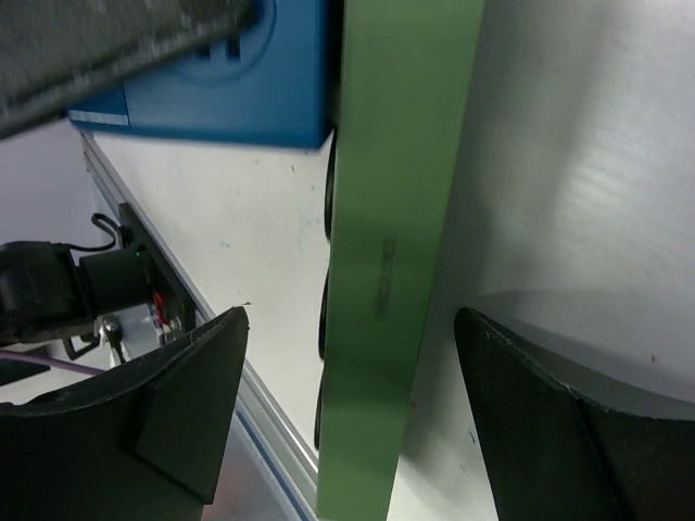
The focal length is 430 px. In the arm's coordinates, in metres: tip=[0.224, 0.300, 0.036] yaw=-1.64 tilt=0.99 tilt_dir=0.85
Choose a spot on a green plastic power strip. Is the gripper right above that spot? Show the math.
Green plastic power strip: pixel (408, 49)
Spot straight below the gripper: (414, 295)
Error right in the image ~ 0.037 m
Error up in the image ~ 0.080 m
Image right, in the arm's axes = (cos(yaw), sin(yaw)) = (cos(-1.64), sin(-1.64)) = (-0.069, -0.998)
Image up, in the arm's axes = (-sin(yaw), cos(yaw)) = (0.998, -0.069)
Move = error right * image right + error up * image up = 0.037 * (-0.069, -0.998) + 0.080 * (0.998, -0.069) = (0.077, -0.042) m
Target = tip + move = (0.224, 0.300) + (0.077, -0.042) = (0.301, 0.258) m
Distance to move = sqrt(0.077**2 + (-0.042)**2) = 0.088 m
Lined up (within 0.02 m)? 0.088 >= 0.02, so no
